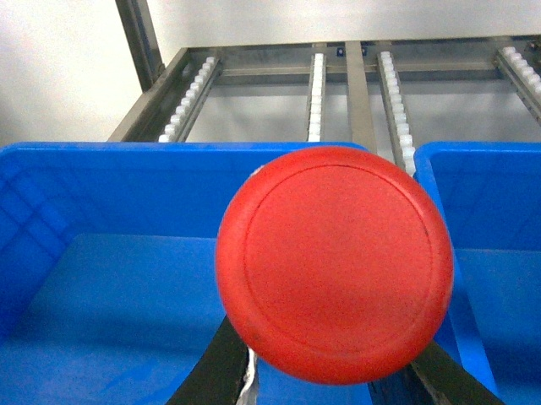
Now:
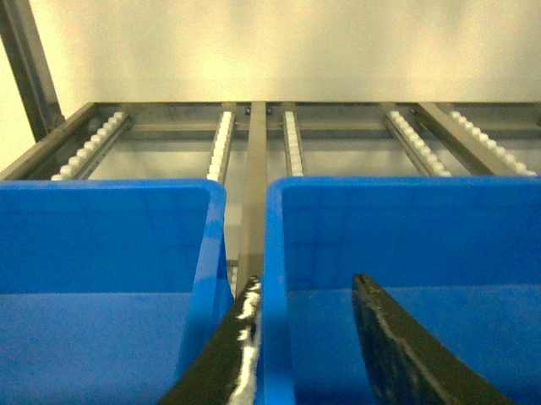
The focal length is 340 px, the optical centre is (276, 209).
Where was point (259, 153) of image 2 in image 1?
[363, 102]
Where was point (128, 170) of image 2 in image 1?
[217, 115]
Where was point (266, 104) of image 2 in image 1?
[361, 43]
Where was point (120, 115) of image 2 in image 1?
[212, 60]
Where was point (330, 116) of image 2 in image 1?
[431, 54]
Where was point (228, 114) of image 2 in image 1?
[320, 56]
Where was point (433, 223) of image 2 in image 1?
out of view
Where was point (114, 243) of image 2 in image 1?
hidden
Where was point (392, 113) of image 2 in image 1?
[506, 50]
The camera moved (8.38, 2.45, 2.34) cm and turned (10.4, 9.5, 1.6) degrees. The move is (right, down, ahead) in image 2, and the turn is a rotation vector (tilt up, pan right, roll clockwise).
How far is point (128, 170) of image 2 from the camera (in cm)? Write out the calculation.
Same point in image 1: (217, 115)
Lens distortion: small
With the camera's turn undone = (217, 115) rotated by (-10.4, -9.5, -1.6) degrees = (158, 179)
Disparity in x = 158 - 128 = 30 px
Pixels from centre = 158 - 276 = -118 px
Depth = (focal length × move right - pixels from centre × move ahead) / disparity = (340 × 8.38 - (-118) × 2.34) / 30 = (2849.2 - (-276.12)) / 30 = 3125.32 / 30 = 104.2 cm
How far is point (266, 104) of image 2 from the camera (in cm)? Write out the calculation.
Same point in image 1: (361, 43)
Lens distortion: small
With the camera's turn undone = (361, 43) rotated by (-10.4, -9.5, -1.6) degrees = (296, 116)
Disparity in x = 296 - 266 = 30 px
Pixels from centre = 296 - 276 = 20 px
Depth = (focal length × move right - pixels from centre × move ahead) / disparity = (340 × 8.38 - 20 × 2.34) / 30 = (2849.2 - 46.8) / 30 = 2802.4 / 30 = 93.4 cm
